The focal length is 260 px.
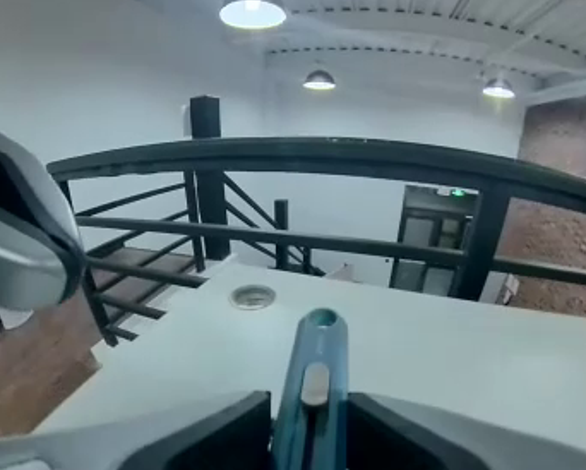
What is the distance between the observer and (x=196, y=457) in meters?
0.06

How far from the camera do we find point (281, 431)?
0.288 ft

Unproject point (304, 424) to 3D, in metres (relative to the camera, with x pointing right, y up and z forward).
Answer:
(0.004, -0.076, 0.089)

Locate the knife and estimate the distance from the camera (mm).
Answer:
(312, 388), 97 mm

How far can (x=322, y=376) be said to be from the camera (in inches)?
4.01

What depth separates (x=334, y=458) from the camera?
0.253ft

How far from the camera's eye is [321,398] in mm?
93

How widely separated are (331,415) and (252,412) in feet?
0.11

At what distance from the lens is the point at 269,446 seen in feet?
0.28

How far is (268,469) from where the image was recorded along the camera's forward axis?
7.9 centimetres

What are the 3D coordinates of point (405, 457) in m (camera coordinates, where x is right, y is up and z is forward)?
(0.033, -0.066, 0.058)

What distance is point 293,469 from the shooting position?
0.245ft
